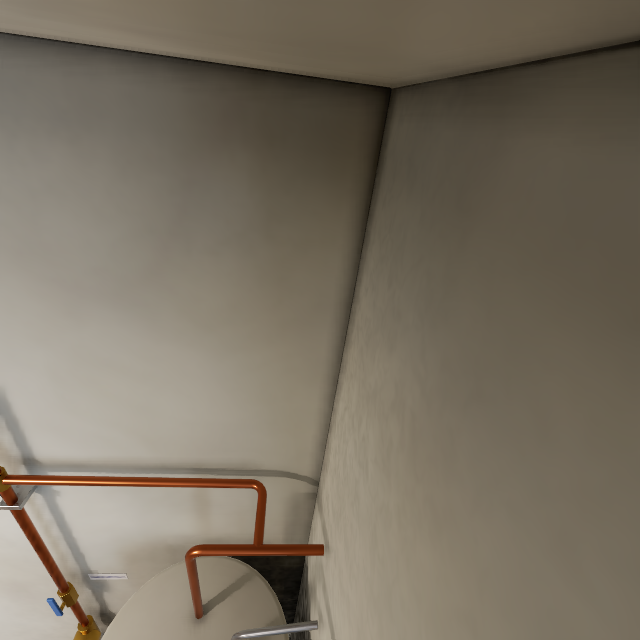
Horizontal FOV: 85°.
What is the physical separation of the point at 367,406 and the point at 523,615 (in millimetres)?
329

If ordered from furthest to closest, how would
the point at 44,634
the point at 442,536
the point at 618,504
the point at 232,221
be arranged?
the point at 44,634, the point at 232,221, the point at 442,536, the point at 618,504

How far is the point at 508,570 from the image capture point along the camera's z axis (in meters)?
0.19

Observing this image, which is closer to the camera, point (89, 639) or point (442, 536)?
point (442, 536)

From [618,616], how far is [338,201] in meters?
0.53

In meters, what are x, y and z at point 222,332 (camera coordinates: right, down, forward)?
(-0.191, 0.024, 0.676)

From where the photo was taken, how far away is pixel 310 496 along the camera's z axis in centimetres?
98.0

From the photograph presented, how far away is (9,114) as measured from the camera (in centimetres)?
47.3

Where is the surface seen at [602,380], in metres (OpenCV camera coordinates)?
(0.114, 0.024, 0.139)

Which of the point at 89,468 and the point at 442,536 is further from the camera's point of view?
the point at 89,468

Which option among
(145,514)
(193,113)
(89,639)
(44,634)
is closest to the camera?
(193,113)

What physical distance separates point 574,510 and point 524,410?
0.158 ft

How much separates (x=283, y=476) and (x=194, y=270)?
61.0 centimetres

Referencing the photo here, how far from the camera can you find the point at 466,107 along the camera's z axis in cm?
26.7

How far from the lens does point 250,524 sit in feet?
3.41

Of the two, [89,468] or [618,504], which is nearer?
[618,504]

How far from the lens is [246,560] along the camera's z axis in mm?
1151

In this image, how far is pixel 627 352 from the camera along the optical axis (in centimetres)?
13.0

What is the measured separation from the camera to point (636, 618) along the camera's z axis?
0.12 m

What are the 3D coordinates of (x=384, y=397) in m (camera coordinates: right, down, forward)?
(0.079, 0.095, 0.422)

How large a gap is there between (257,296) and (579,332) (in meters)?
0.54

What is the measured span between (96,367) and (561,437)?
78.7 centimetres

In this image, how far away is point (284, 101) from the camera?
1.583ft
